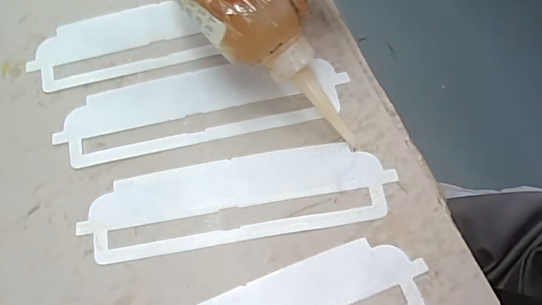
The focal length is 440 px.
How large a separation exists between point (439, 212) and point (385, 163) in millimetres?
43

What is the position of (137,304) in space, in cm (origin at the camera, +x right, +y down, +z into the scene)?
(-7.8, 8.9, 25.8)

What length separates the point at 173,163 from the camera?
28.5 centimetres

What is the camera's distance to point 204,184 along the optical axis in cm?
27.9

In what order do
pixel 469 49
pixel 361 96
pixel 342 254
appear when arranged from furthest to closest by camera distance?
pixel 469 49, pixel 361 96, pixel 342 254

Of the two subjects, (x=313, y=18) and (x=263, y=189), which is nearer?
(x=263, y=189)

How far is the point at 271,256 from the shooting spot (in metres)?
0.263

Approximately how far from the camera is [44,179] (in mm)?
285

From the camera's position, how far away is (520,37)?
1.128m

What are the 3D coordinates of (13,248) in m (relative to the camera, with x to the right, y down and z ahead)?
(-0.159, 0.059, 0.273)

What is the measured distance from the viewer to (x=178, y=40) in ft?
1.021

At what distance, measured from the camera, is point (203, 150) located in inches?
11.29

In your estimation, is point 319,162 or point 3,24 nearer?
point 319,162

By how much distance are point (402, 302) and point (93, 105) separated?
0.767ft

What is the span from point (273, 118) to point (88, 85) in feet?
0.430

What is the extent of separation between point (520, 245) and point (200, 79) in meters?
0.313

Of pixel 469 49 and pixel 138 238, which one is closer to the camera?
pixel 138 238

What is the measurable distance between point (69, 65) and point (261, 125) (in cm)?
14.4

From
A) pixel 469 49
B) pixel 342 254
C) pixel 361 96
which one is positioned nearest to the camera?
pixel 342 254

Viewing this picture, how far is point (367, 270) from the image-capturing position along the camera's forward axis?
0.258 metres

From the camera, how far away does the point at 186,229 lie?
27.1cm

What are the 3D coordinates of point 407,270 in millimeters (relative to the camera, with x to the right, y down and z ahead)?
(79, 68, 256)

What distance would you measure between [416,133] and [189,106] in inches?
42.06
